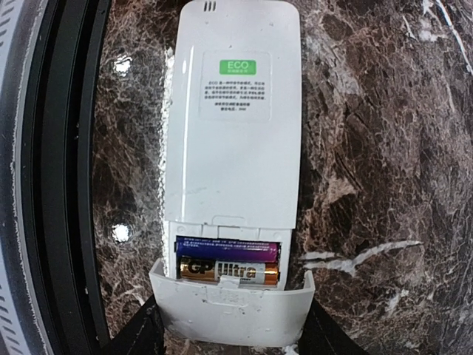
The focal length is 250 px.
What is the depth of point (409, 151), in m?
0.110
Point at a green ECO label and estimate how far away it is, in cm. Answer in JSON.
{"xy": [235, 66], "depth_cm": 9.6}
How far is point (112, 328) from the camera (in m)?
0.123
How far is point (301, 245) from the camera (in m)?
0.115
